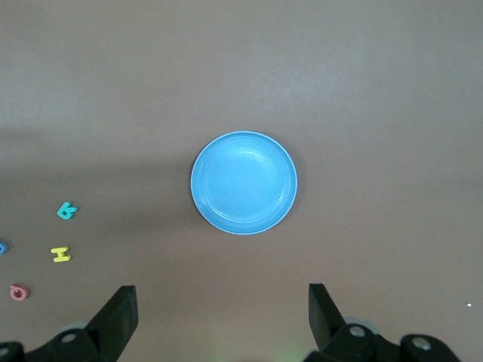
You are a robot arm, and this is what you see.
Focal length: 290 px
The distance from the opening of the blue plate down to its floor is 19 millimeters.
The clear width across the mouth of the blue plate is 186 millimeters.
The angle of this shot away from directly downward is 12 deg.
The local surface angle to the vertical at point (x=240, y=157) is 90 deg.
